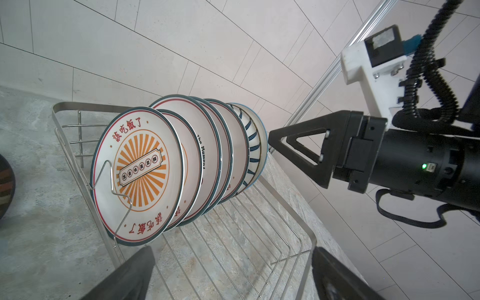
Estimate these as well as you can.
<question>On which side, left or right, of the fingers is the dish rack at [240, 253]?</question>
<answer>right</answer>
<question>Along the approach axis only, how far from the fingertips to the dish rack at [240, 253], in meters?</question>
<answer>0.176</answer>
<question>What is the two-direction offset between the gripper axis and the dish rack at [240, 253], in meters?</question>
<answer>0.023 right and 0.242 down</answer>
